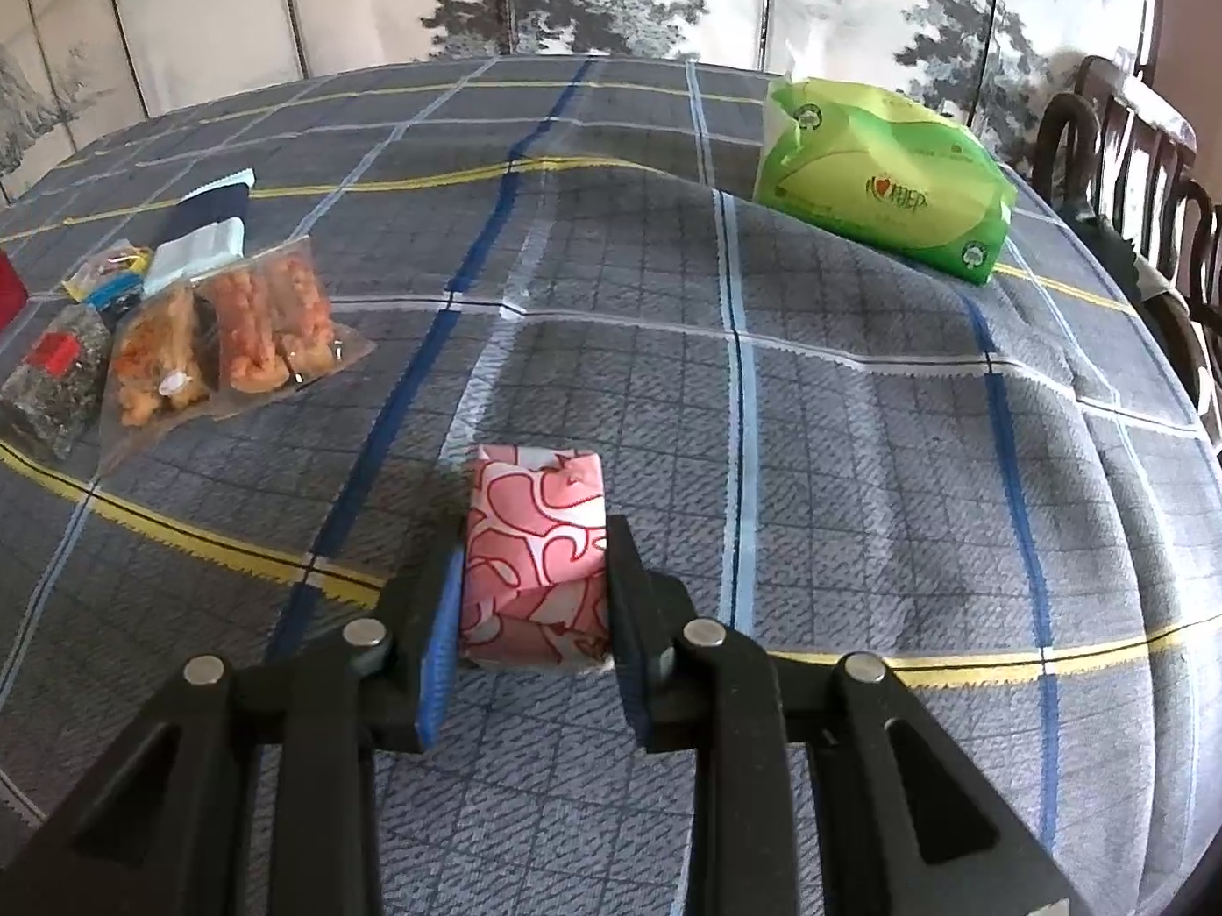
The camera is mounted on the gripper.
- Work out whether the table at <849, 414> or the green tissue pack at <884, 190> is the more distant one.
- the green tissue pack
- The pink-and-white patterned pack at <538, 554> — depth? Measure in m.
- 0.102 meters
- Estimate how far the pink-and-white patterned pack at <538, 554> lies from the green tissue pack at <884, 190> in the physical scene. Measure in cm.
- 22.0 centimeters
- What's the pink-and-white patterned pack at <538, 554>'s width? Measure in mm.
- 28 millimeters
